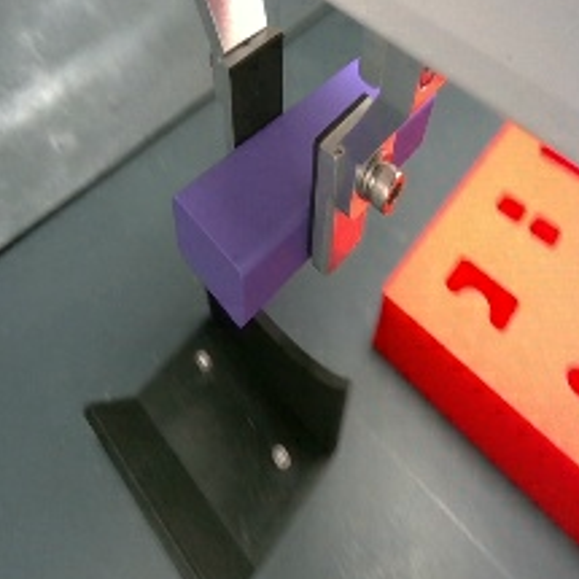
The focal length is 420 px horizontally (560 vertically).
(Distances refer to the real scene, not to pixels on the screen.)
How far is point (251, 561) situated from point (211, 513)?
32mm

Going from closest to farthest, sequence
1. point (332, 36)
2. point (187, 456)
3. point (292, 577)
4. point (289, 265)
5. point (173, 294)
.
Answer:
point (289, 265)
point (292, 577)
point (187, 456)
point (173, 294)
point (332, 36)

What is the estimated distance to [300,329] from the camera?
1.054 ft

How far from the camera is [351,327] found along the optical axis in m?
0.323

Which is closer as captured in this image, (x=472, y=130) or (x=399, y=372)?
(x=399, y=372)

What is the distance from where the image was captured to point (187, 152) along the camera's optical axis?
412 mm

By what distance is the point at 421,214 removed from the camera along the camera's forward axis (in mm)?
377

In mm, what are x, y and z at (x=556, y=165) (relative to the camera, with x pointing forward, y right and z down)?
(332, 207, -72)

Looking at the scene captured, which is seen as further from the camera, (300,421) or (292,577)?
(300,421)

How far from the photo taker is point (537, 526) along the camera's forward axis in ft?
0.850

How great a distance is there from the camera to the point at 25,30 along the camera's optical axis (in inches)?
14.12

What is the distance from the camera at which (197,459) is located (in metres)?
0.267

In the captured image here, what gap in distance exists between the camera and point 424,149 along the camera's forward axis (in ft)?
1.363

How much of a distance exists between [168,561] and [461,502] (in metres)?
0.182

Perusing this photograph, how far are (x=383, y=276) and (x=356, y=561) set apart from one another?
0.540ft

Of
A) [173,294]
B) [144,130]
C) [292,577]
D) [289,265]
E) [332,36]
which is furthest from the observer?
[332,36]

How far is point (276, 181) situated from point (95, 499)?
0.210 meters

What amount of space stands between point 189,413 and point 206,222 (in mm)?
170

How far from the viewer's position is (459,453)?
279 mm

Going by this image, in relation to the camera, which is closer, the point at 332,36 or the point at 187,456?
the point at 187,456

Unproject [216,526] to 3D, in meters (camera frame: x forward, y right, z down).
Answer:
(0.246, -0.043, 0.105)

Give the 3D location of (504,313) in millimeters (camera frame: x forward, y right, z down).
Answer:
(284, 143, 12)

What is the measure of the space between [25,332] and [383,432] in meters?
0.274
